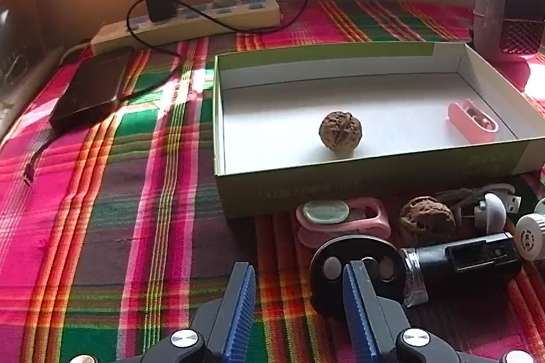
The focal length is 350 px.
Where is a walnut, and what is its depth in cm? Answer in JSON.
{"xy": [341, 132], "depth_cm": 21.8}
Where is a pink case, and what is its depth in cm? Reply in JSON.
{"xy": [472, 119], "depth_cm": 23.5}
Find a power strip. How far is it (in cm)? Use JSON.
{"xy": [197, 21], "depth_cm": 38.8}
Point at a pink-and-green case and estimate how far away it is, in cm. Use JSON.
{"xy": [343, 215], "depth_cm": 16.9}
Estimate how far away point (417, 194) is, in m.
0.204
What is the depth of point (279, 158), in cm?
23.0
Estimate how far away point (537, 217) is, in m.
0.160
